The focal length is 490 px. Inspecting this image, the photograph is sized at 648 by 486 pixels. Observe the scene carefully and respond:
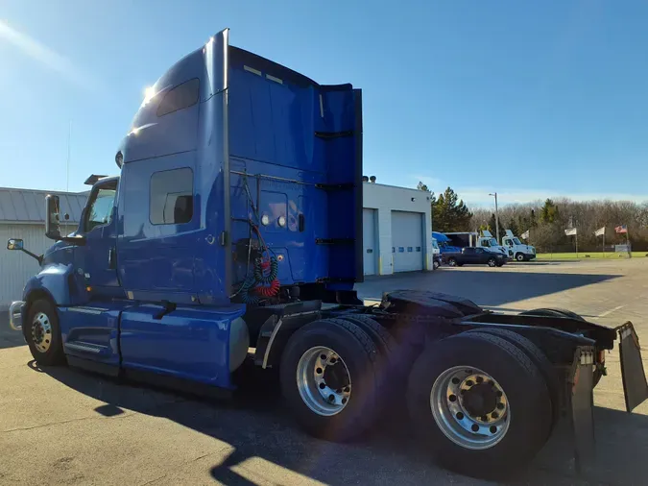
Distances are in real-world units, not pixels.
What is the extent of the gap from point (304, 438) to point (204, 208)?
2.47 m

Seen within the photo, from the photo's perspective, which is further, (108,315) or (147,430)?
(108,315)

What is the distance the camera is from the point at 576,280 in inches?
880

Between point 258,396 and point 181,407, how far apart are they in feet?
2.84

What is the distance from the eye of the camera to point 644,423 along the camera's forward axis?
15.3 ft

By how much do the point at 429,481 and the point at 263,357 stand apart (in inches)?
75.1

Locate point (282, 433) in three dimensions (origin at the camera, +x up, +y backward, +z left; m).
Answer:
(-1.75, -4.48, 0.38)

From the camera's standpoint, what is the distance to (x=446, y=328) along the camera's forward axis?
427 cm

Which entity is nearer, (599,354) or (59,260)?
(599,354)

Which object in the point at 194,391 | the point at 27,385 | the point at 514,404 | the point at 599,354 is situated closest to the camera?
the point at 514,404

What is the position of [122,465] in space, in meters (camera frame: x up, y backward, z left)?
(-1.74, -3.82, 1.58)

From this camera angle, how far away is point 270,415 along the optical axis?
16.4ft

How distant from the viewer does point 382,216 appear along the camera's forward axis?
29.0 meters

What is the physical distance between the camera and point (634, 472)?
3.59 meters

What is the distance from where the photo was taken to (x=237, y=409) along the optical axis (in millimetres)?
5195

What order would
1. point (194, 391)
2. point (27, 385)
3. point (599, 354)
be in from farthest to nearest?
point (27, 385)
point (194, 391)
point (599, 354)

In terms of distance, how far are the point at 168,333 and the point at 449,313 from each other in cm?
297

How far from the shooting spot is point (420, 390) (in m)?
3.76

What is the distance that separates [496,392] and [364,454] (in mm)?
1213

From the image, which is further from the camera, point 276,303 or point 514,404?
point 276,303

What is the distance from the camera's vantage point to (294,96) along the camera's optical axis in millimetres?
6078

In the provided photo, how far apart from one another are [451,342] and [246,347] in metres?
2.21

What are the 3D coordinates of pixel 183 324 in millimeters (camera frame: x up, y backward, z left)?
(-855, -5133, 1477)
